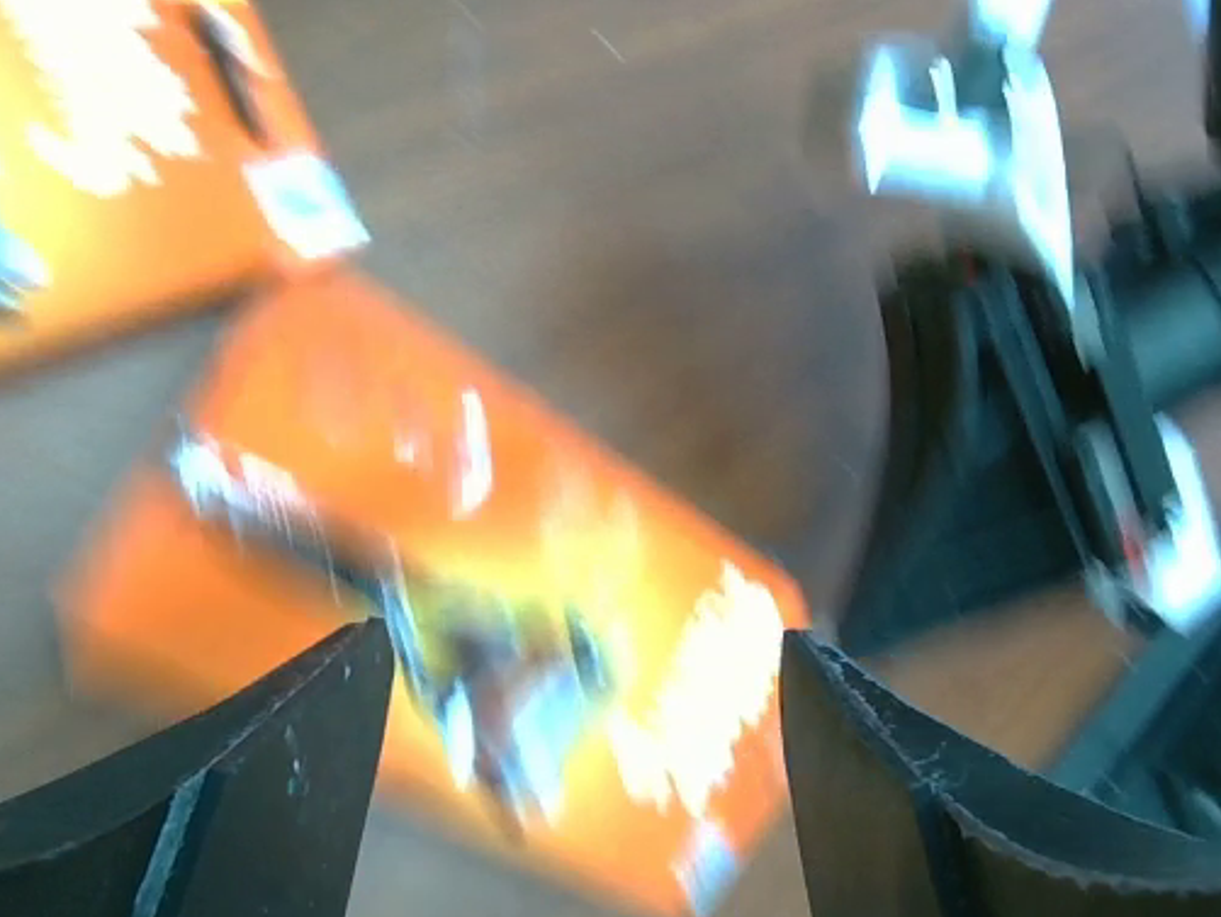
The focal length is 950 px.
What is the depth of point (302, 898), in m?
0.11
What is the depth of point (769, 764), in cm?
29.4
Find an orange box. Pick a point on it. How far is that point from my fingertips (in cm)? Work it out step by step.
Where the fingertips would meet: at (580, 646), depth ≈ 14.8 cm
Orange box: at (351, 470), depth ≈ 22.3 cm
Ahead = object depth - fingertip depth = 22.3 - 14.8 = 7.5 cm
Right of the fingertips ≈ -5.8 cm
Down from the fingertips ≈ -2.9 cm
Distance = sqrt(ahead^2 + right^2 + down^2) = sqrt(7.5^2 + (-5.8)^2 + (-2.9)^2) = 9.9 cm
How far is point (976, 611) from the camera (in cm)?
28.4
